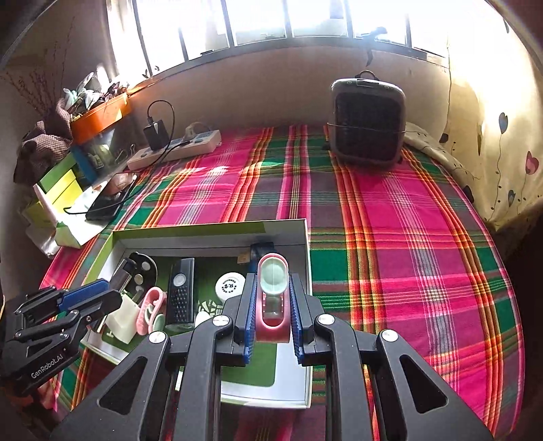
<question>Which of the two, the bright checked cloth seen at (407,237) or the pink clip seen at (272,295), is further from the camera?
1) the bright checked cloth
2) the pink clip</question>
<answer>1) the bright checked cloth</answer>
<question>Which of the two, the black remote seen at (181,291) or the white box seen at (217,233), is further from the camera?
1) the black remote
2) the white box</question>
<answer>2) the white box</answer>
<question>Which of the two, the point at (336,162) or the grey heater seen at (368,122), is further from the camera?
1) the grey heater seen at (368,122)
2) the point at (336,162)</question>
<answer>2) the point at (336,162)</answer>
<question>Which of the two, the point at (324,151) or the point at (223,139), is further from the camera?
1) the point at (223,139)
2) the point at (324,151)</question>
<answer>1) the point at (223,139)</answer>
